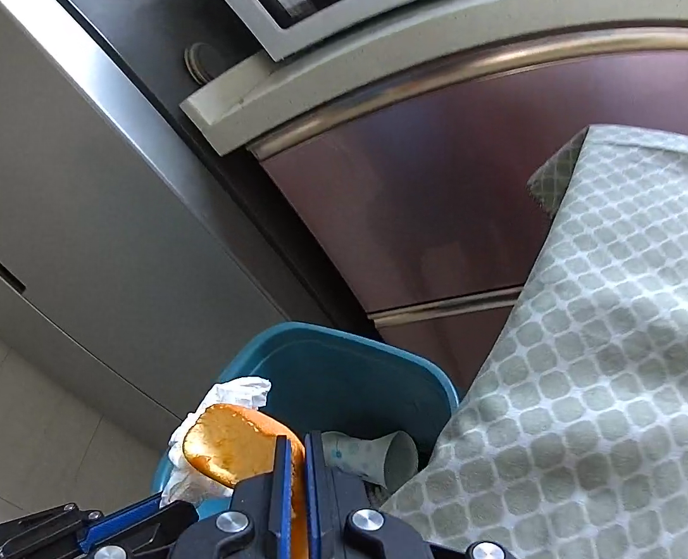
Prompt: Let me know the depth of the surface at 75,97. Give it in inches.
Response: 12.0

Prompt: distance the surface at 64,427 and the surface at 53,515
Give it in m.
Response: 1.091

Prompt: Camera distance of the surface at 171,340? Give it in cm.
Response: 60.6

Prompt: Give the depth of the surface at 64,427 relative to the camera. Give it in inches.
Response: 35.9

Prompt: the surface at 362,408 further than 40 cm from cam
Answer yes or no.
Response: No

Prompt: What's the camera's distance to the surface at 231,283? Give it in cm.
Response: 48.2

